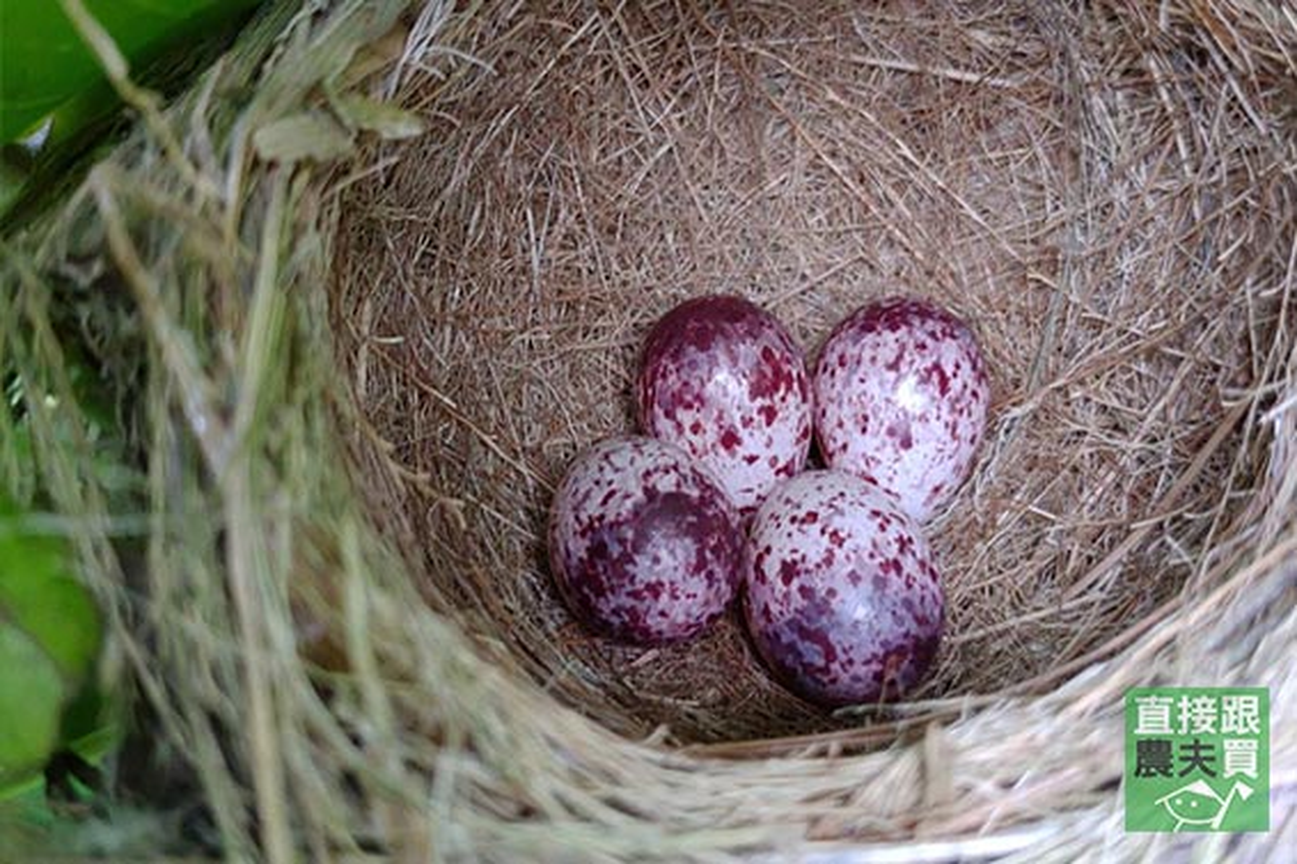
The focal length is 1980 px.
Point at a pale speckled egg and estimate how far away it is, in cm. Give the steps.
Position in the image: (842, 590)
Edges: (800, 475), (878, 700)
Size in pixels = sqrt((878 - 800)^2 + (700 - 475)^2) = 238 px
Actual size: about 2.1 cm
Distance from the camera = focal length * actual size / size in pixels = 1980 * 2.1 / 238 = 17.5 cm
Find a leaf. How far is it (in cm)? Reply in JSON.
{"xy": [301, 138], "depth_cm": 14.8}
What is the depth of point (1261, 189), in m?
0.177
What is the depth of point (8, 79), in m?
0.156
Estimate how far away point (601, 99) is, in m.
0.199
